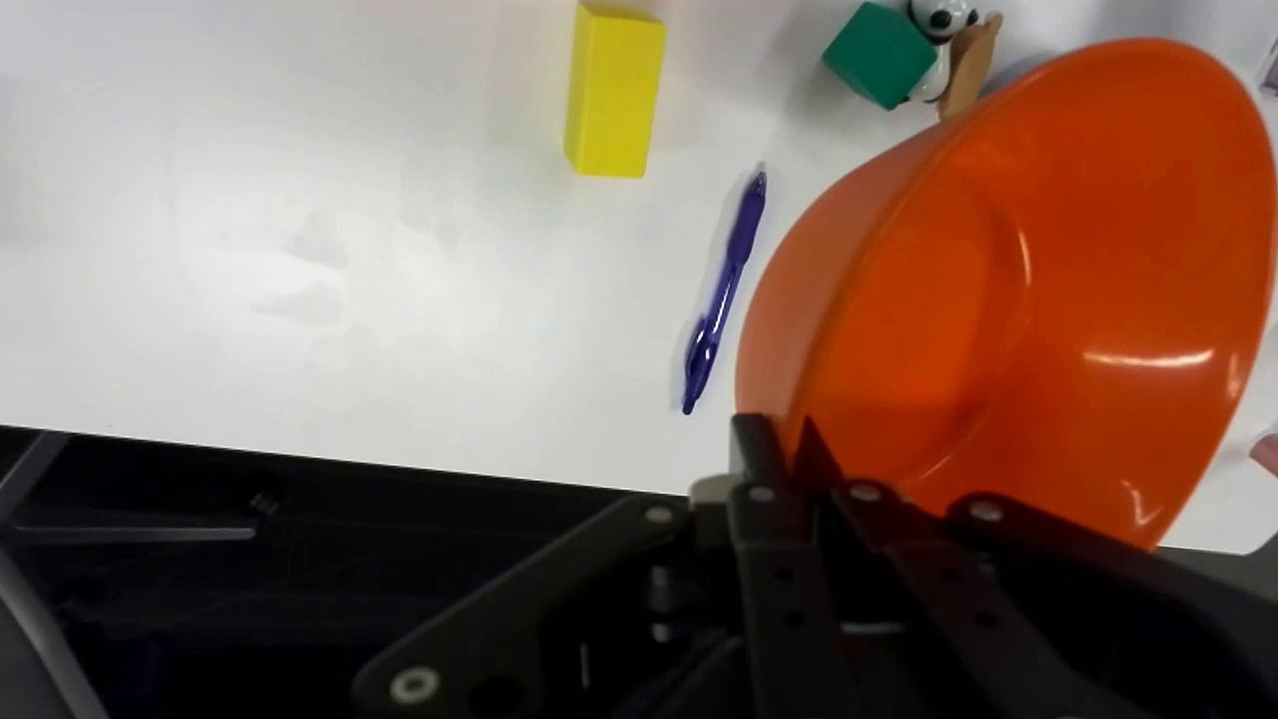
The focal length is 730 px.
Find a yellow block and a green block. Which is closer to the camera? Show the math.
Yellow block: pixel (619, 41), depth: about 27.0 cm
Green block: pixel (881, 53), depth: about 30.6 cm
Depths: 27.0 < 30.6
Answer: yellow block
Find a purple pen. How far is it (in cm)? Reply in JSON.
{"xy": [703, 348], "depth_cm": 39.2}
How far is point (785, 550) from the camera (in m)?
0.10
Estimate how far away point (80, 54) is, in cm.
25.9
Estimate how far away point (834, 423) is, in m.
0.23
